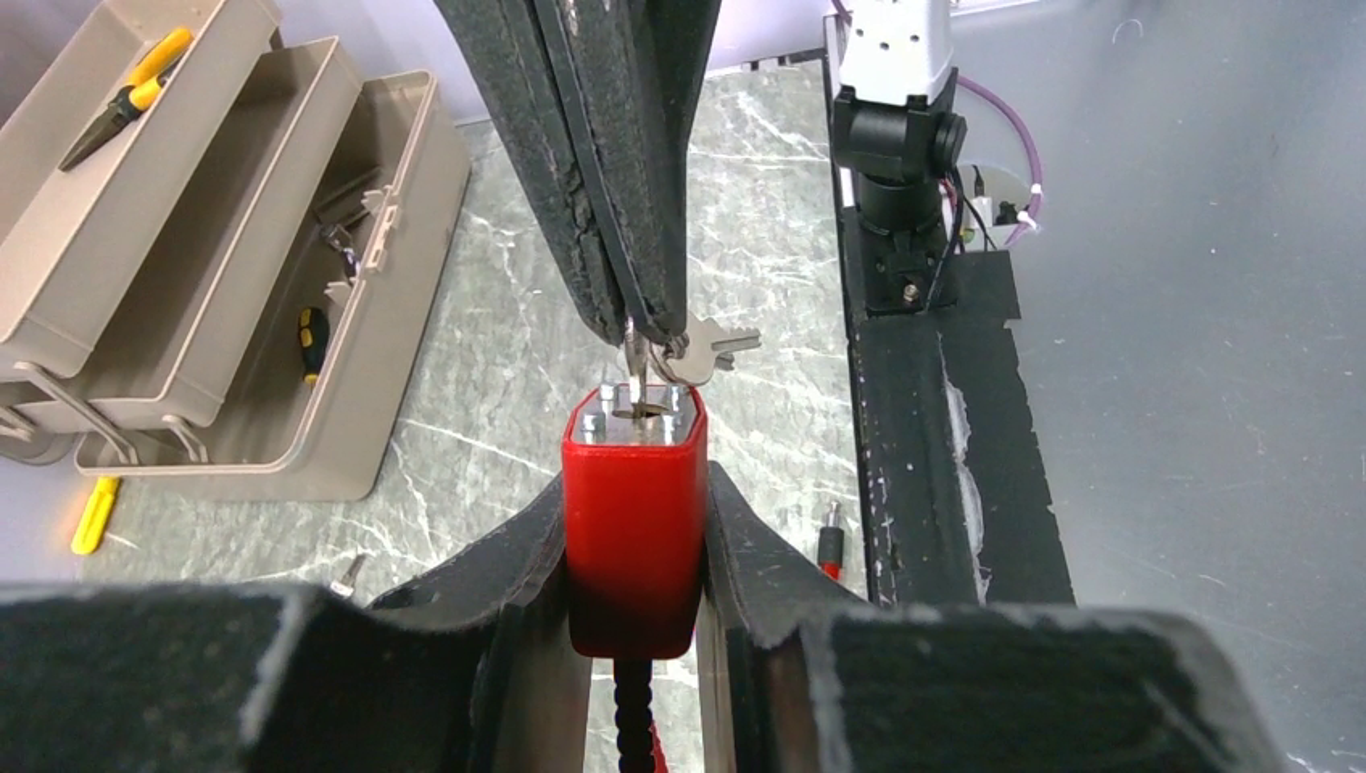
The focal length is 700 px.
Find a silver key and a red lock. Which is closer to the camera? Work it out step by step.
Silver key: pixel (709, 353), depth ≈ 10.6 cm
Red lock: pixel (633, 458), depth ≈ 8.5 cm
Compare the depths: 8.5 < 10.6
Closer: red lock
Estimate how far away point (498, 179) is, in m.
0.75
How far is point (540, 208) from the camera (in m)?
0.09
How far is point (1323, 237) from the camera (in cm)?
49.5
